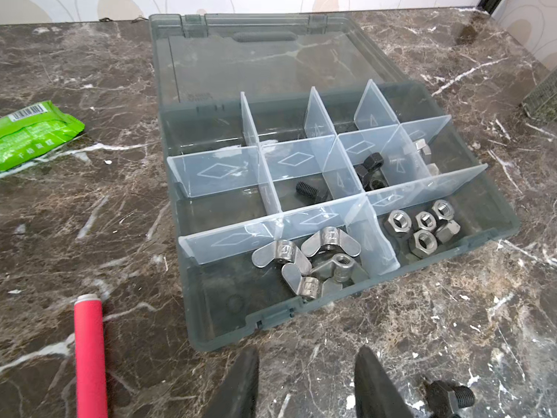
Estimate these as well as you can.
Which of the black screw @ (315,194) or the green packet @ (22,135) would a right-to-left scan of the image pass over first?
the black screw

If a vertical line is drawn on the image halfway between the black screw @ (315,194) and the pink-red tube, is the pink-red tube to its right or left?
left

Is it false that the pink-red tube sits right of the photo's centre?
yes

